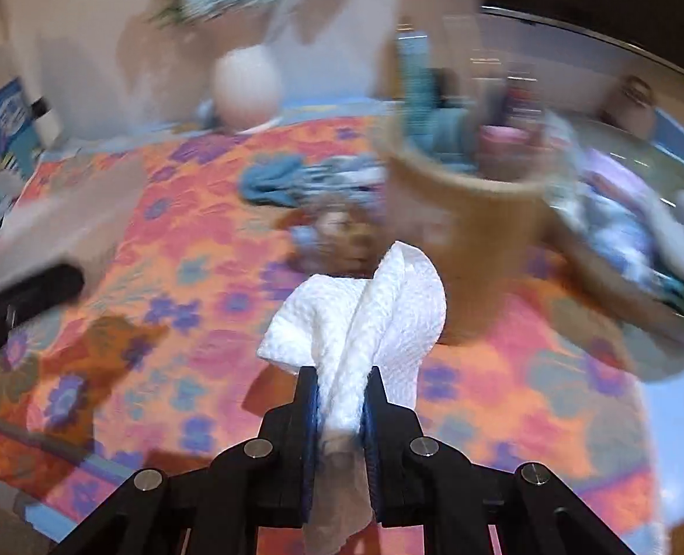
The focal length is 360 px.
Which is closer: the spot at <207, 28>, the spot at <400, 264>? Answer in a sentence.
Depth-wise, of the spot at <207, 28> and the spot at <400, 264>, the nearer is the spot at <400, 264>.
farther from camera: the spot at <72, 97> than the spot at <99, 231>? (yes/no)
yes
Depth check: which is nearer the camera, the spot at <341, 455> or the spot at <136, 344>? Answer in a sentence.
The spot at <341, 455> and the spot at <136, 344> differ in depth, and the closer of them is the spot at <341, 455>.
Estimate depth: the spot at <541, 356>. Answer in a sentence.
From the viewpoint of this photo, the spot at <541, 356> is 8.2 in away.
